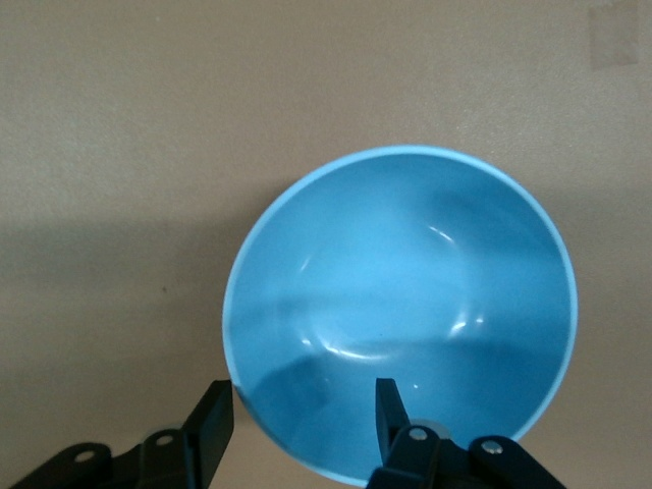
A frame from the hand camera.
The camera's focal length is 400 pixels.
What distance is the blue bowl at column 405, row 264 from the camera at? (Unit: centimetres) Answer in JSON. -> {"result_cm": 19.5}
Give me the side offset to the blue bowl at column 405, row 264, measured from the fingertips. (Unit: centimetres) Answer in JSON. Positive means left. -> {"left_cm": -4.8}
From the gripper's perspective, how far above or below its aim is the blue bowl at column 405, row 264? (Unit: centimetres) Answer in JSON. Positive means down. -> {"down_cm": -5.2}
